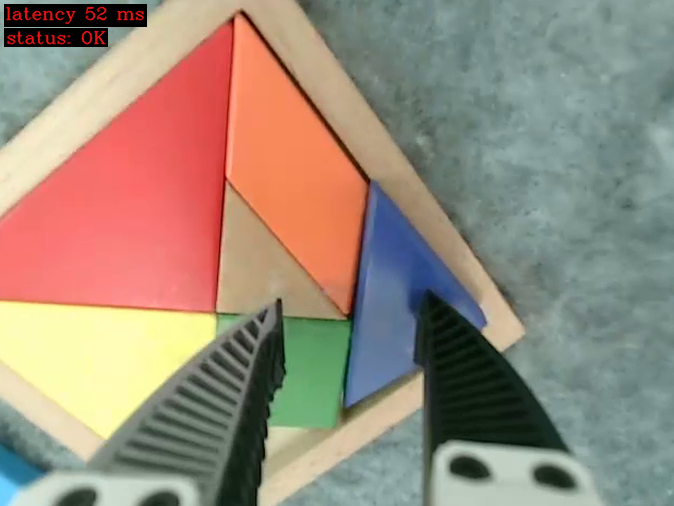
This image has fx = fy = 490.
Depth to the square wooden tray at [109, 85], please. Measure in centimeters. Maybe 10.5 cm.
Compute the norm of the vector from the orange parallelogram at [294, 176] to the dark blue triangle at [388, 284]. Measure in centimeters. Best guess: 3.6 cm.
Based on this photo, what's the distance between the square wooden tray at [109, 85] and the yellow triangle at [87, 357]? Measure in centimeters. I get 6.9 cm.
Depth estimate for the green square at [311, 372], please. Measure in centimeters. Around 13.5 cm.
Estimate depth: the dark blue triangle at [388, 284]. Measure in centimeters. Depth: 12.5 cm.
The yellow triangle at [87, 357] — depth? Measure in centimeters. 12.9 cm or so.
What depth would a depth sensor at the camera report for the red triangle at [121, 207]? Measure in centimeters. 11.5 cm from the camera.
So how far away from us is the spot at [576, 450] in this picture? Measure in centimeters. Depth: 16.5 cm.
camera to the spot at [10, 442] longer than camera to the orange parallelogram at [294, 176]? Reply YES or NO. YES
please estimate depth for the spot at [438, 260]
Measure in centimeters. Roughly 12.5 cm.
